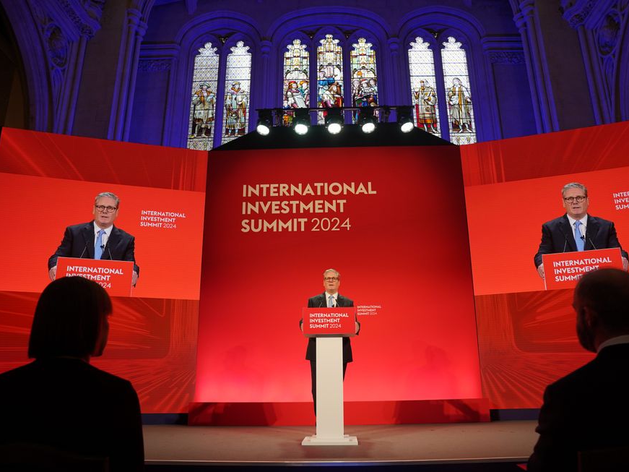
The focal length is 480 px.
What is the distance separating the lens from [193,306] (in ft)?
20.1

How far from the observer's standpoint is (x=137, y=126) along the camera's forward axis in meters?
11.0

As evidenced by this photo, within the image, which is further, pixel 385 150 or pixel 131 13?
pixel 131 13

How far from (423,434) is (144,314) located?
11.5 ft

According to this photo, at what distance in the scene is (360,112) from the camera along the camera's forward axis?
682cm

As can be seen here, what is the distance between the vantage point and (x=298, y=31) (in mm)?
11875

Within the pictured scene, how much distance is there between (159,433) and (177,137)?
736 cm

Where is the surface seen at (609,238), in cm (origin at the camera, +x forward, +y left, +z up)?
(576, -358, -3)

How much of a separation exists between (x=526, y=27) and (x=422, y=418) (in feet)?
27.9

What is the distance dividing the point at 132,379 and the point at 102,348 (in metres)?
4.74

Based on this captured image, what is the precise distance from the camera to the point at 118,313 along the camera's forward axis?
584 cm

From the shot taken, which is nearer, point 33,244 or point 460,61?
point 33,244

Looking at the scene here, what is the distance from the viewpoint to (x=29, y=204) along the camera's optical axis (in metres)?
5.94

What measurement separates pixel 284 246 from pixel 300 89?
19.4 ft

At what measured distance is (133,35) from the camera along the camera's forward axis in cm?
1015

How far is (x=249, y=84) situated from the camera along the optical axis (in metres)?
11.4

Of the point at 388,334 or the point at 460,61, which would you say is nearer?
the point at 388,334

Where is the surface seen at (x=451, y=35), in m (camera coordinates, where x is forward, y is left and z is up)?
(11.77, -3.37, 4.93)

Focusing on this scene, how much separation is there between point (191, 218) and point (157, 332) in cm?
151

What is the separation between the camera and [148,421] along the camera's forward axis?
5.77 m

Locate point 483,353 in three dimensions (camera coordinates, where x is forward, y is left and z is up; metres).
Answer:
(5.91, -2.09, -1.45)
